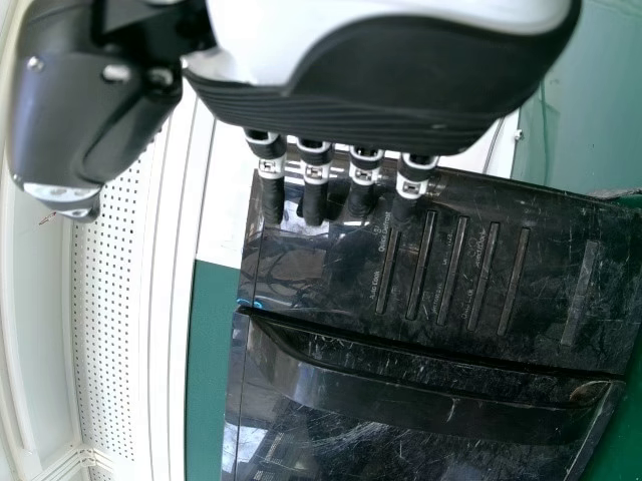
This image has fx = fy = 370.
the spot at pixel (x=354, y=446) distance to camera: 7.8 inches
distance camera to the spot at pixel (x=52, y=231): 28.3 inches
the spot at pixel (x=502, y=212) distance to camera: 8.1 inches
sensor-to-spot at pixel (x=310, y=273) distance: 8.7 inches
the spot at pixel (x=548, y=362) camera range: 8.1 inches
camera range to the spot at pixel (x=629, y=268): 7.7 inches
